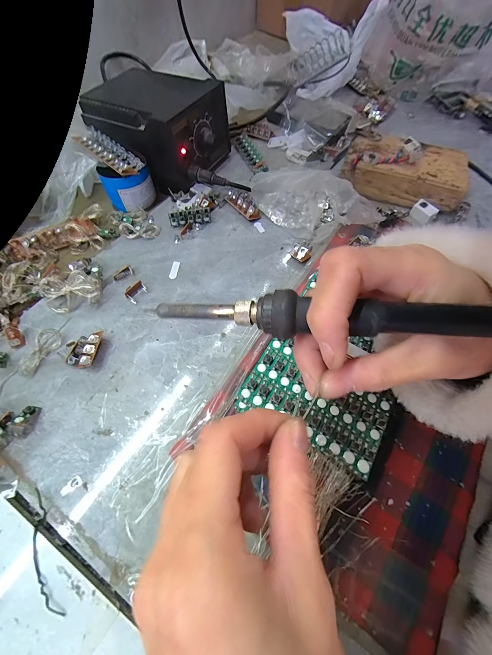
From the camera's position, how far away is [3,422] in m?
0.213

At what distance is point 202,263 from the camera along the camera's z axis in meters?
0.300

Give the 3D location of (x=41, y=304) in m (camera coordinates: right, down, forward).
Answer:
(-0.202, -0.022, 0.270)

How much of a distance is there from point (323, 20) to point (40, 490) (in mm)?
692

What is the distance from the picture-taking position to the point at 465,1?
0.369m

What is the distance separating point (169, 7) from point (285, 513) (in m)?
0.689

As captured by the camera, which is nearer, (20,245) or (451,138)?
(20,245)

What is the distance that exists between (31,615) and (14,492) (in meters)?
0.073

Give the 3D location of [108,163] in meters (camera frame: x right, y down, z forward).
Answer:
(-0.149, -0.179, 0.297)

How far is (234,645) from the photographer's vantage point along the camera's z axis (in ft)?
0.208

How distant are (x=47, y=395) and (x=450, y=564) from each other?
1.059 ft

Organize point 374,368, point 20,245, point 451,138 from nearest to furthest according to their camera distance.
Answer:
1. point 374,368
2. point 20,245
3. point 451,138

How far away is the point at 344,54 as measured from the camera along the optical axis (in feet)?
1.128

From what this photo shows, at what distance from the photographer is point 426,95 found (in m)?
0.468

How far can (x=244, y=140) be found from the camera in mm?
391

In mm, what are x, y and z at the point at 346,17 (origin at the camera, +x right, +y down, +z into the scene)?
(211, -649, 571)

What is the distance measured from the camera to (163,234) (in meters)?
0.316

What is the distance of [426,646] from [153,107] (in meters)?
0.490

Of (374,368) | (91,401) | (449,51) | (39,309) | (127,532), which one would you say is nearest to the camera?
(374,368)

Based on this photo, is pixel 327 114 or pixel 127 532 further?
pixel 327 114

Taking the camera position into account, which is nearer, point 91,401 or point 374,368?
point 374,368

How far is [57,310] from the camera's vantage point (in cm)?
26.3

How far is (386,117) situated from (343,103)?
75mm
